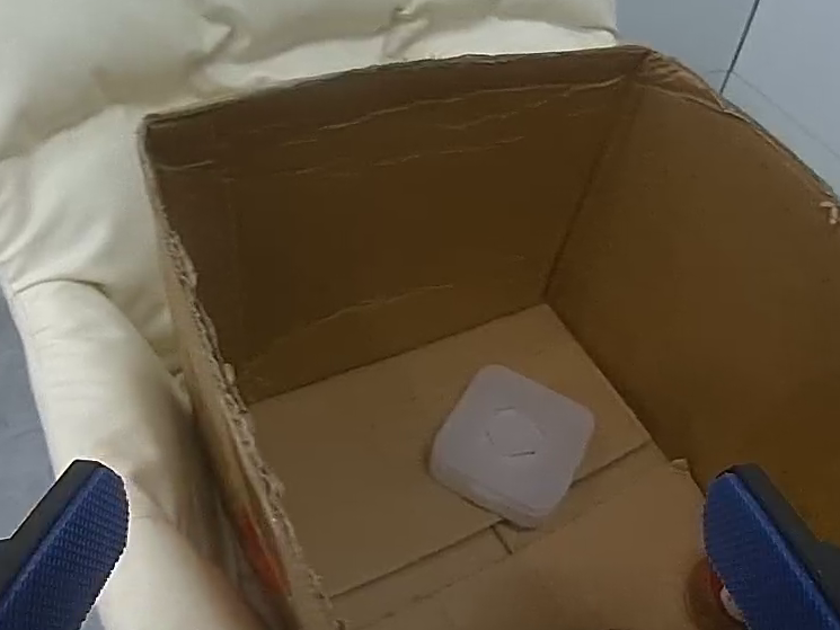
the white square lidded case grasp width (mm): 84
